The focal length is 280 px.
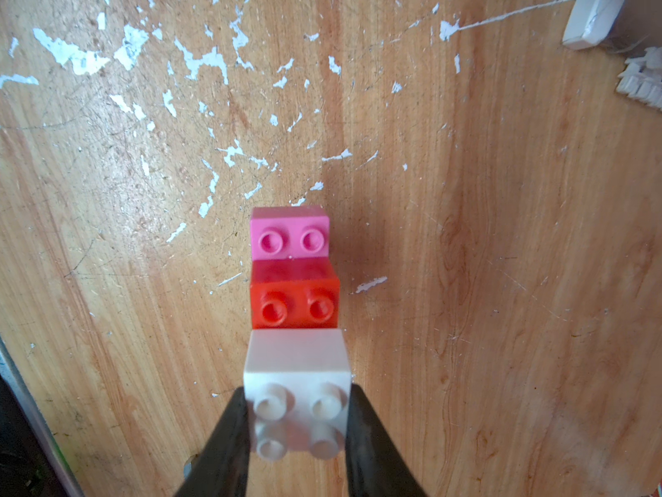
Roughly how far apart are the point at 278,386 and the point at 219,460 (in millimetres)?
23

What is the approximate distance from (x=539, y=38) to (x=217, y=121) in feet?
0.73

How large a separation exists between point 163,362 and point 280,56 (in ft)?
0.78

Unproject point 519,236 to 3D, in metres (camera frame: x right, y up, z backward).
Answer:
(0.157, 0.010, -0.256)

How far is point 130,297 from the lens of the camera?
19.9cm

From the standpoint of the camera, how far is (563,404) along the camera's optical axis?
350 millimetres

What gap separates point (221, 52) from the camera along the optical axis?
6.34 inches

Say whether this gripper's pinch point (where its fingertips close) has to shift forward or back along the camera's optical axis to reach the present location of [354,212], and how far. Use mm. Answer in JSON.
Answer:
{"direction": "forward", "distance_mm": 120}

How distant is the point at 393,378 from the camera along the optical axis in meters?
0.28

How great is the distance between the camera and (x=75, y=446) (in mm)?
233

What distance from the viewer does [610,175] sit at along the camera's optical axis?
0.834 feet

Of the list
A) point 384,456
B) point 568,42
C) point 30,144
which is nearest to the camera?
point 384,456

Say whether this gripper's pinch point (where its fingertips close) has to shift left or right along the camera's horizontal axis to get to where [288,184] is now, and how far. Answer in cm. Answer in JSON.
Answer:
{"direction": "left", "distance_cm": 2.1}

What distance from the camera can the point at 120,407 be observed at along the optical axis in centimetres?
23.0

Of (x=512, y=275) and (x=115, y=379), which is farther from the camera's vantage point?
(x=512, y=275)

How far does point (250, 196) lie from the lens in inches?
7.63

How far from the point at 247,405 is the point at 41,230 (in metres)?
0.20

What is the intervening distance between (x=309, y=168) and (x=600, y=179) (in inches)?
9.44

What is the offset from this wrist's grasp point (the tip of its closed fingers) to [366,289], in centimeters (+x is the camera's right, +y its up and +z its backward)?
(4.0, 1.7, -14.6)

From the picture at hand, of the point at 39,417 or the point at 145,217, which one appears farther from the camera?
the point at 39,417

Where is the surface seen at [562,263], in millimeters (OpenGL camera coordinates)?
(205, -12, -276)

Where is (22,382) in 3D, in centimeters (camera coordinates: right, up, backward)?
(-25.7, -10.4, -20.4)

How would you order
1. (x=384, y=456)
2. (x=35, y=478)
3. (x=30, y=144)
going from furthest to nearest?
(x=35, y=478)
(x=30, y=144)
(x=384, y=456)

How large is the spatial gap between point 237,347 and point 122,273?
0.349 ft

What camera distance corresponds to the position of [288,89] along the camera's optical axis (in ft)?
0.58

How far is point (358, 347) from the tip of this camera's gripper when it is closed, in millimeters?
173
